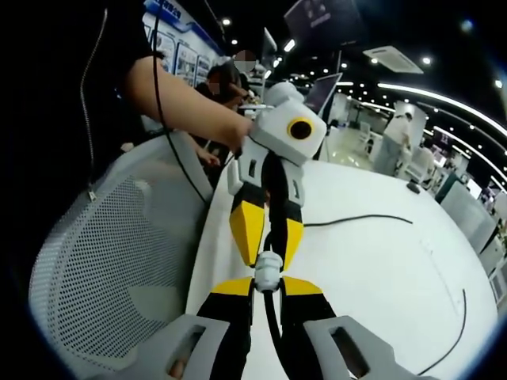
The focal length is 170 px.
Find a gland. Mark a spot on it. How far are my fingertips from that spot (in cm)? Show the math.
Where the fingertips would meet: at (264, 273), depth: about 12.5 cm
Gland: at (270, 271), depth: about 10.7 cm
Forward = object depth - fingertip depth = 10.7 - 12.5 = -1.8 cm
Right of the fingertips: about 0.4 cm
Down from the fingertips: about -1.0 cm
Distance = sqrt(forward^2 + right^2 + down^2) = sqrt((-1.8)^2 + 0.4^2 + (-1.0)^2) = 2.1 cm
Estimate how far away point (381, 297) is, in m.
0.188
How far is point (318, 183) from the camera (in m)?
0.491
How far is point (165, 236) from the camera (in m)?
0.218
